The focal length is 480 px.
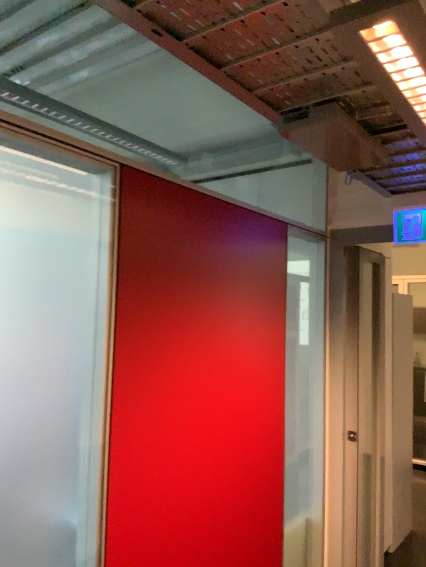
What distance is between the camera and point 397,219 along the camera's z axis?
2414mm

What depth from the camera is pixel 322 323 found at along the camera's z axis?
263cm

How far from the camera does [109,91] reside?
3617 millimetres

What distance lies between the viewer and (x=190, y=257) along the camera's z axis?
1659mm

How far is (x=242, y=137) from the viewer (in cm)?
348

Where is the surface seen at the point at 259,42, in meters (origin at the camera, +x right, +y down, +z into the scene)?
(0.11, -0.53, 1.08)

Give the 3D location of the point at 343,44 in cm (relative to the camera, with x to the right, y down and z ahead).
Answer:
(27, -48, 99)

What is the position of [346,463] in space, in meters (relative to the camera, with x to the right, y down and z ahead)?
(0.72, 1.00, 2.56)

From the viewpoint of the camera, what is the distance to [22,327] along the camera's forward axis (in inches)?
48.8

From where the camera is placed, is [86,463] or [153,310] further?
[153,310]

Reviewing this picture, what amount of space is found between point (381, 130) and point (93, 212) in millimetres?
985

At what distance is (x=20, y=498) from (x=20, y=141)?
0.91 metres

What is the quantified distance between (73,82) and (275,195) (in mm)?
1846

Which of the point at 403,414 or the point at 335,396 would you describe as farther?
the point at 403,414

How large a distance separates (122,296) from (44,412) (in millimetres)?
375

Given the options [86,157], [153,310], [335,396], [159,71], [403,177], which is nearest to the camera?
[86,157]

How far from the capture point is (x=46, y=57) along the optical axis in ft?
10.2

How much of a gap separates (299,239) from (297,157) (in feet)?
1.94

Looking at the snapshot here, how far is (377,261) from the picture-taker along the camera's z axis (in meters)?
2.91

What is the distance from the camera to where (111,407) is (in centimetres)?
135

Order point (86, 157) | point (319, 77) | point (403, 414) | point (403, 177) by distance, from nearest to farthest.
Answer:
point (319, 77), point (86, 157), point (403, 177), point (403, 414)

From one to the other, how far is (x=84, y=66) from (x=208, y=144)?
1.01 metres

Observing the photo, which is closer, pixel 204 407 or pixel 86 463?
pixel 86 463
